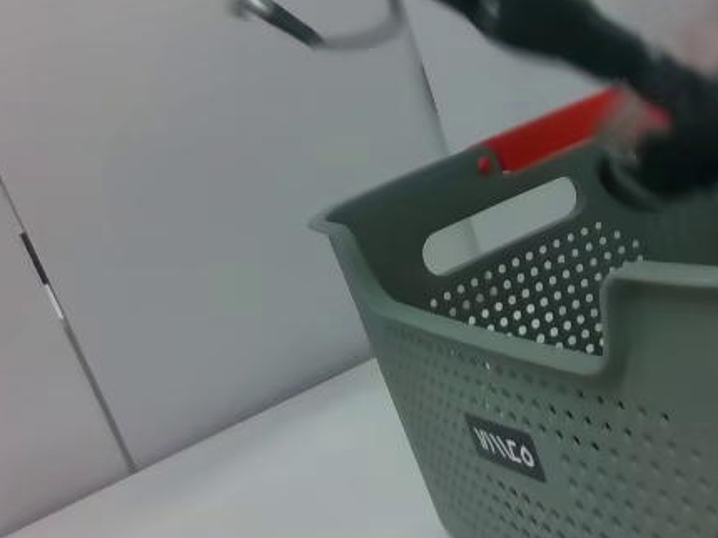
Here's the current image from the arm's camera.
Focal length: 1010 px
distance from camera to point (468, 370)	41.6 centimetres
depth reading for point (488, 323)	60.8 centimetres
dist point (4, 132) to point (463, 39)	37.5 centimetres
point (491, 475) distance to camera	44.5 centimetres
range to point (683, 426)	29.9 centimetres
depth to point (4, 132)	82.3 centimetres
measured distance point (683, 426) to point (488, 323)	30.9 centimetres
